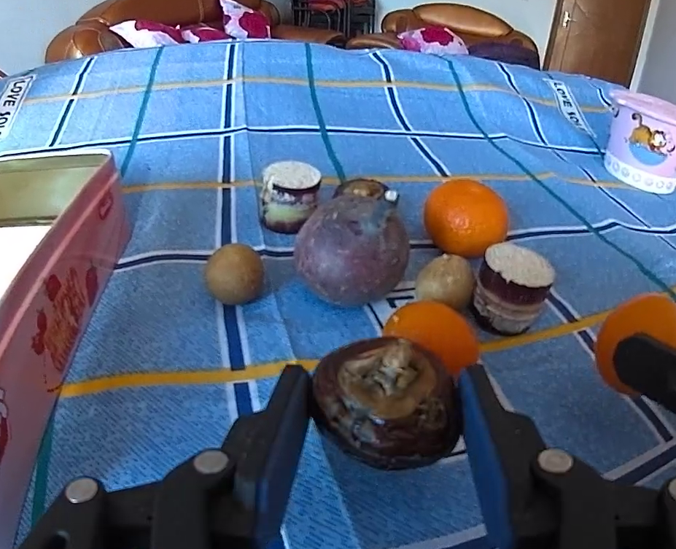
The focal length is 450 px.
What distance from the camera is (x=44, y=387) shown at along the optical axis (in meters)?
0.13

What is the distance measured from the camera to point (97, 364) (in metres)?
0.16

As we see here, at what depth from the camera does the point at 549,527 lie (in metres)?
0.06

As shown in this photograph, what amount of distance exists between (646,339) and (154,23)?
2.60 m

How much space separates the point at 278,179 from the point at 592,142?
38.4 centimetres

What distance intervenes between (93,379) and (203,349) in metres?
0.05

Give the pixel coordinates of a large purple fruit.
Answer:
[351,248]

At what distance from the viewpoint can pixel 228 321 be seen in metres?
0.18

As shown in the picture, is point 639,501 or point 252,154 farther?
point 252,154

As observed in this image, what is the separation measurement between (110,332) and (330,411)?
0.12m

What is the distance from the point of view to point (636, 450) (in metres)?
0.14

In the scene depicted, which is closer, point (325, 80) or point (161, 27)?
point (325, 80)

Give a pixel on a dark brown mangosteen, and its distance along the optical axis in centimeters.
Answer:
(387, 410), 10.3 centimeters

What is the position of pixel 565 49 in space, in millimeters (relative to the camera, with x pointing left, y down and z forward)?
(-2071, -2109, 3368)

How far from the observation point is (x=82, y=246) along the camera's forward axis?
170 millimetres

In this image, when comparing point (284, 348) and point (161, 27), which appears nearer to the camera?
point (284, 348)

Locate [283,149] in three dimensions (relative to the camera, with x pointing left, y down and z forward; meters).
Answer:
(0.042, -0.093, 0.324)

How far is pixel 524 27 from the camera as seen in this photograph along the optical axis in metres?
3.39

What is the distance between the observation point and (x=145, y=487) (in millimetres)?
75
